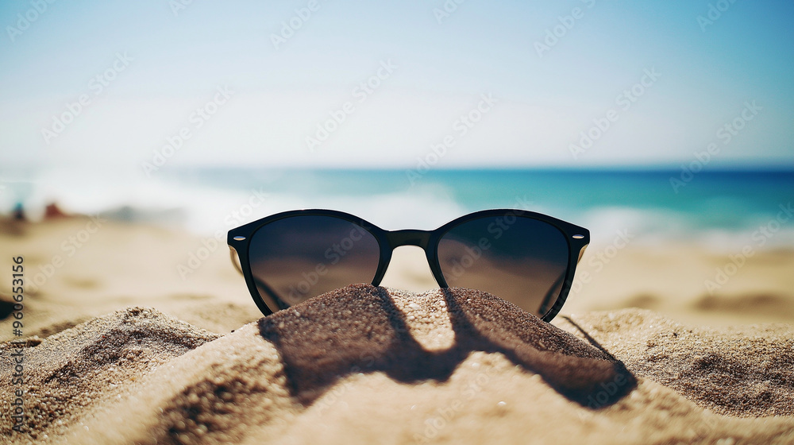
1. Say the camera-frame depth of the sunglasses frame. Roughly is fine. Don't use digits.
one hundred ninety-four millimetres
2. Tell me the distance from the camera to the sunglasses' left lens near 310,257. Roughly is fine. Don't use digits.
one hundred eighty-nine millimetres
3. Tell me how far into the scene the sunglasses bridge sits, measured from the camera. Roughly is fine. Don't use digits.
one hundred ninety-four millimetres
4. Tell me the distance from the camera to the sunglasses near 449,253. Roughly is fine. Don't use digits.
one hundred ninety-six millimetres
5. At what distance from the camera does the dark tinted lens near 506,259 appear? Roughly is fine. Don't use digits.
one hundred ninety-seven millimetres
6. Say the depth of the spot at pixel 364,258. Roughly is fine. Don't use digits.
one hundred ninety-four millimetres
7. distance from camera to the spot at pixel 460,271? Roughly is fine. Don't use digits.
one hundred ninety-five millimetres
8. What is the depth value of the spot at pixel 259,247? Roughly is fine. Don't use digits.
one hundred ninety millimetres
